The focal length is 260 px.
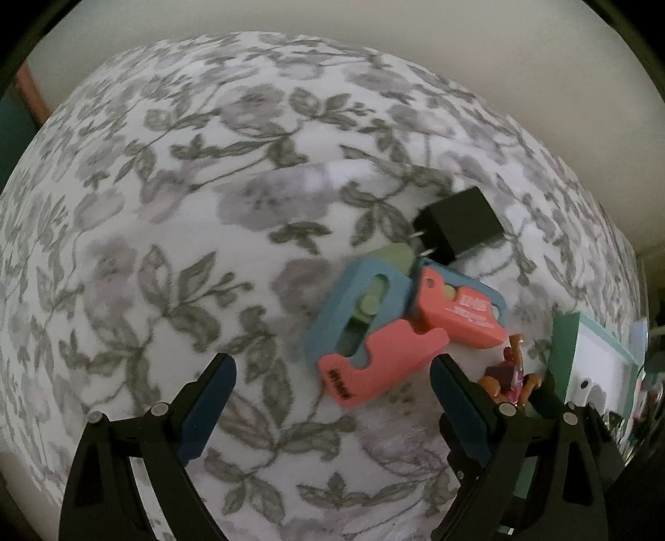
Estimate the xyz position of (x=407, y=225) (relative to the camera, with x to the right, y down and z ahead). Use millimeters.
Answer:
(52, -41, 167)

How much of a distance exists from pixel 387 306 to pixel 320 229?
6.4cm

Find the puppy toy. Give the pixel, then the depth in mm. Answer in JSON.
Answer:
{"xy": [511, 374], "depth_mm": 127}

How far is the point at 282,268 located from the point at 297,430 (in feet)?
0.311

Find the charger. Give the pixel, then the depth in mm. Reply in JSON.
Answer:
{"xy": [460, 224], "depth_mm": 143}

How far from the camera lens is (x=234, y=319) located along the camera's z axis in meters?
0.138

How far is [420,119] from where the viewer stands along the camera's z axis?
0.653ft

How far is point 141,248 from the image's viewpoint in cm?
13.7

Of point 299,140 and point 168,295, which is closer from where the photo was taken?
point 168,295

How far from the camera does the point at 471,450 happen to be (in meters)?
0.065

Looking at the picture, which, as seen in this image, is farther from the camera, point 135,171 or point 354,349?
point 135,171

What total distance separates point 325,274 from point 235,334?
0.063 m

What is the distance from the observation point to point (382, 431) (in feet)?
0.439

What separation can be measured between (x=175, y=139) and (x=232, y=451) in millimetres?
241

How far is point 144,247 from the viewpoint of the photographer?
0.137 meters

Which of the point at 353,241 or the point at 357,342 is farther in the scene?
the point at 353,241

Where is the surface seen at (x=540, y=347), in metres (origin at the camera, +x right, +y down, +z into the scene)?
(0.179, 0.053, 0.161)

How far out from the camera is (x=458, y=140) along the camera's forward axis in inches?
7.84

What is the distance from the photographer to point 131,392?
117mm
